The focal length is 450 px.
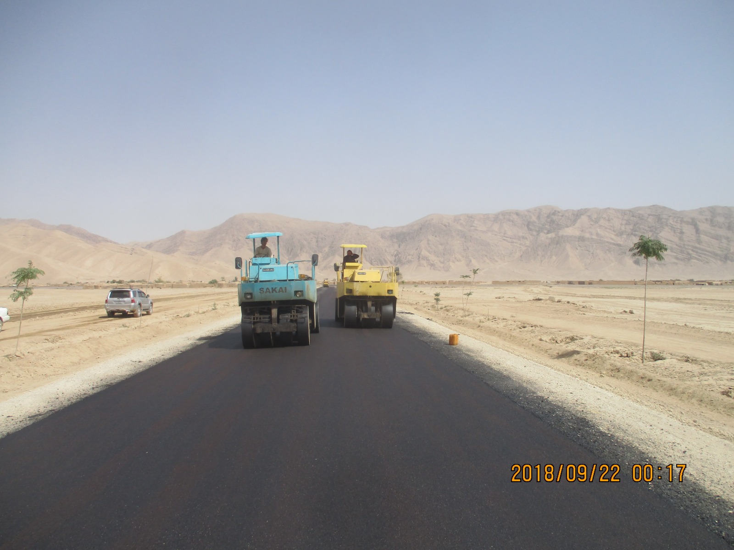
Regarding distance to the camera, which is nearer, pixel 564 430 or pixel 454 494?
pixel 454 494

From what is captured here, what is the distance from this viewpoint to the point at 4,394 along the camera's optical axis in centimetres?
895

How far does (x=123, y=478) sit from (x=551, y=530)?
14.0 ft

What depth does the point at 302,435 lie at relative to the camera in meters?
5.87

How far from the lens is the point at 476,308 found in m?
33.9

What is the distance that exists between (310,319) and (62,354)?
740 cm

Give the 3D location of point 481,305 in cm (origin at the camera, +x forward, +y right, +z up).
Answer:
(3634, 935, -252)

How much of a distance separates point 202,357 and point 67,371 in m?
3.19

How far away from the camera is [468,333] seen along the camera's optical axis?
18734 mm

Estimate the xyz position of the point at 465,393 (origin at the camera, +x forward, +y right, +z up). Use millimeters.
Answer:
(8164, 1799, -2159)

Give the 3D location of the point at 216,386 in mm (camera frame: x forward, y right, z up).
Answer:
(8711, -2930, -2170)

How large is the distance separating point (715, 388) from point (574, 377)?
2646 millimetres

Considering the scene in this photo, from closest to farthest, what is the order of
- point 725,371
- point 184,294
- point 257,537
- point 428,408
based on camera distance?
point 257,537, point 428,408, point 725,371, point 184,294

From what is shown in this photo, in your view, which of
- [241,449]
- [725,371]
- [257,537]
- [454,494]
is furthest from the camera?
[725,371]

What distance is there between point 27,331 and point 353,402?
20.3 meters

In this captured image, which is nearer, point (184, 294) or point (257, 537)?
point (257, 537)

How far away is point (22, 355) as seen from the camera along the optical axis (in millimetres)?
12562

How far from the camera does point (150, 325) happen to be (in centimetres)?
2061

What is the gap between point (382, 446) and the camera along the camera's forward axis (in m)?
5.52

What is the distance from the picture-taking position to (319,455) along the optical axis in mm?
5215

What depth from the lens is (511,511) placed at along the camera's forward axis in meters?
4.05

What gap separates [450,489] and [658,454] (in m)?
3.03

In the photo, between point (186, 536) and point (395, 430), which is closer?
point (186, 536)
